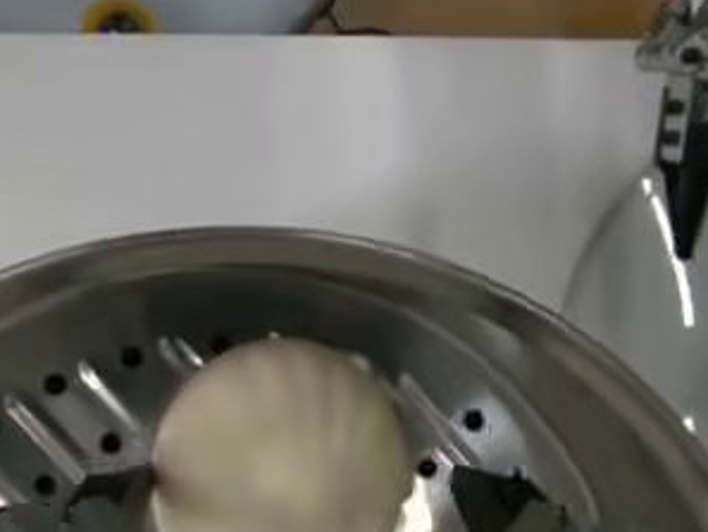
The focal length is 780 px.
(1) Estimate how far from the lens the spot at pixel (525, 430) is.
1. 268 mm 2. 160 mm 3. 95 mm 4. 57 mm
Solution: 1
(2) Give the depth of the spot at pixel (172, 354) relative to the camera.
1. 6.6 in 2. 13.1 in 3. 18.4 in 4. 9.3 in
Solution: 4
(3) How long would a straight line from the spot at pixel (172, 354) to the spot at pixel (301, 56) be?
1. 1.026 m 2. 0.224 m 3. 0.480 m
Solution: 2
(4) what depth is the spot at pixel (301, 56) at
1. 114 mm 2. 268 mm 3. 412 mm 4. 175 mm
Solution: 3
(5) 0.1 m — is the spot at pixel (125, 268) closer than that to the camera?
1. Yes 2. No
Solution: 2
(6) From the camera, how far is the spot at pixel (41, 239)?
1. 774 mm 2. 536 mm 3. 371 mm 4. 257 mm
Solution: 3
